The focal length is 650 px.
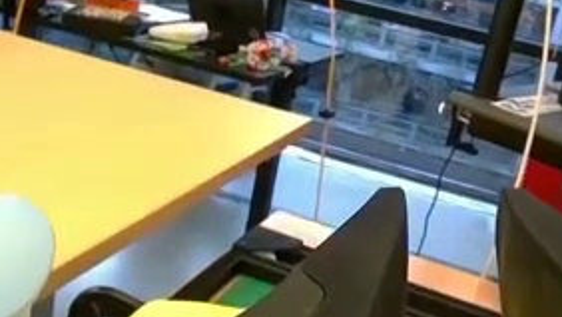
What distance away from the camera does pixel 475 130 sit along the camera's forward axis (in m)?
1.088

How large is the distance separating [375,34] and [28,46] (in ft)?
7.795

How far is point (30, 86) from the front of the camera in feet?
3.705

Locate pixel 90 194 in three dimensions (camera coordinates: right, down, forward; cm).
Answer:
(-21.5, 3.9, 78.8)

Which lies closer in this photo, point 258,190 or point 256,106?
point 256,106

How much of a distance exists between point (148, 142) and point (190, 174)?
0.121m

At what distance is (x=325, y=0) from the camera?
3.505 metres

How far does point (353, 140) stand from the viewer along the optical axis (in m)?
3.532

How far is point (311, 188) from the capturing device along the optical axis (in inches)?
120.81

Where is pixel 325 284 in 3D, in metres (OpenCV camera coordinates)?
(0.005, 0.014, 0.072)

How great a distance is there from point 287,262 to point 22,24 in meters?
1.836

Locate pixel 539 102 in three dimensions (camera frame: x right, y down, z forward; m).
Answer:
(0.424, -0.091, 1.008)

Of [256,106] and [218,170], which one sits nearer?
[218,170]

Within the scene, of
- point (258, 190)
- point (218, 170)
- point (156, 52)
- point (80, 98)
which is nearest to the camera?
point (218, 170)

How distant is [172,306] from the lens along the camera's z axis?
57.8 cm

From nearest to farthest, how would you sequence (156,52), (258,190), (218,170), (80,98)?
(218,170) < (80,98) < (156,52) < (258,190)

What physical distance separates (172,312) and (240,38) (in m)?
1.764

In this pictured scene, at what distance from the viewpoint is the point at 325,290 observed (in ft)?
0.231

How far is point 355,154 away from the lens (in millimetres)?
3528

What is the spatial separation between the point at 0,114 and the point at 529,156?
0.794 m

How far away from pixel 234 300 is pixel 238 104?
2.067 ft

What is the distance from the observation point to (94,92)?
3.783ft
